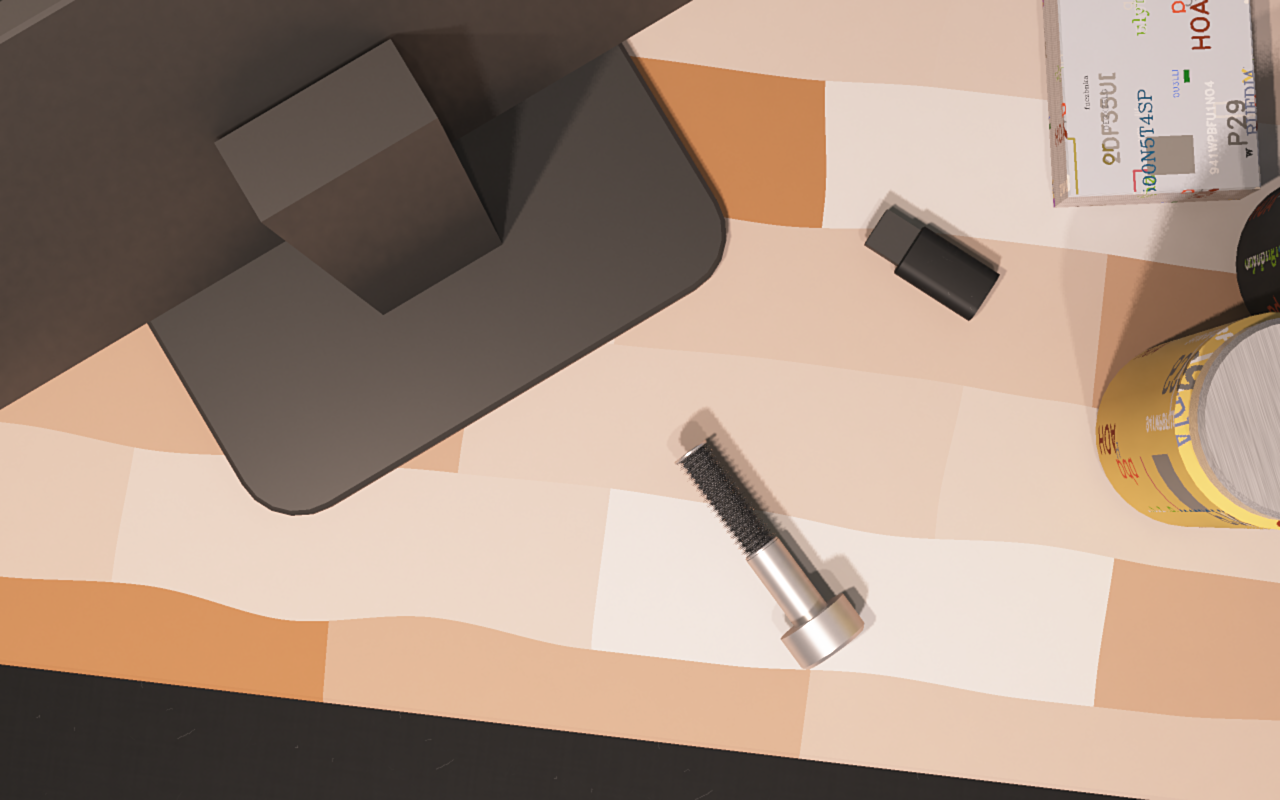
dist the spot at (1027,644) to the bolt located at (776,569) in mm? Roughly is fine. Return JSON.
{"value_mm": 108}
Who's closer to the camera, the plug located at (933,264) or the spot at (445,213)? Return JSON.
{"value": "spot at (445,213)"}
How far off is the bolt located at (776,569) from whoever took this picture in mm? Roughly is fine. Return JSON.
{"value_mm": 813}
